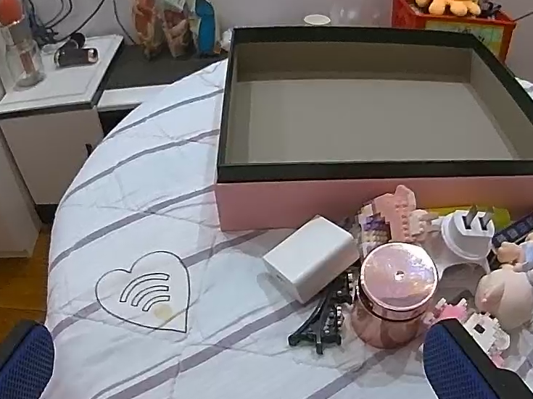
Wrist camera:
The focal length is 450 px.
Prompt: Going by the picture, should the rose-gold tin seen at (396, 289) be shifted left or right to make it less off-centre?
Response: left

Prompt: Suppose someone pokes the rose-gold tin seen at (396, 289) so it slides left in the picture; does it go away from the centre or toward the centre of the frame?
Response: toward the centre

